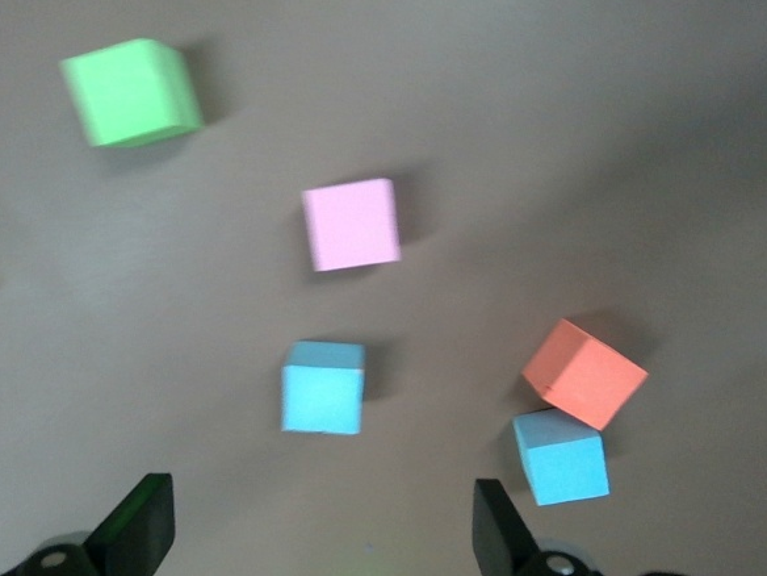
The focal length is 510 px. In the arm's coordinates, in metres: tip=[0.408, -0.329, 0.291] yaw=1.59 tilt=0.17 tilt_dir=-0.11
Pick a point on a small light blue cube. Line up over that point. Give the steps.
Small light blue cube: pixel (323, 371)
Going straight down, the gripper lands at: (351, 296)
Gap right in the picture ~ -0.022 m
Gap up in the picture ~ -0.049 m
Picture right, in the arm's axes = (cos(yaw), sin(yaw)) = (cos(1.59), sin(1.59)) = (-0.019, 1.000)
Picture up, in the arm's axes = (-sin(yaw), cos(yaw)) = (-1.000, -0.019)
Move = gap right * picture right + gap up * picture up = -0.022 * (-0.019, 1.000) + (-0.049) * (-1.000, -0.019) = (0.049, -0.021) m
Goal = tip + move = (0.408, -0.329) + (0.049, -0.021) = (0.457, -0.350) m
Distance to move = sqrt(0.049**2 + (-0.021)**2) = 0.053 m
Lined up before the move (within 0.02 m)? 0.053 >= 0.02, so no
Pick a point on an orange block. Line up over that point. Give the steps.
Orange block: pixel (575, 371)
Going straight down, the gripper lands at: (351, 296)
Gap right in the picture ~ 0.181 m
Gap up in the picture ~ -0.052 m
Picture right, in the arm's axes = (cos(yaw), sin(yaw)) = (cos(1.59), sin(1.59)) = (-0.019, 1.000)
Picture up, in the arm's axes = (-sin(yaw), cos(yaw)) = (-1.000, -0.019)
Move = gap right * picture right + gap up * picture up = 0.181 * (-0.019, 1.000) + (-0.052) * (-1.000, -0.019) = (0.049, 0.182) m
Goal = tip + move = (0.408, -0.329) + (0.049, 0.182) = (0.457, -0.147) m
Distance to move = sqrt(0.049**2 + 0.182**2) = 0.188 m
Lined up before the move (within 0.02 m)? 0.188 >= 0.02, so no
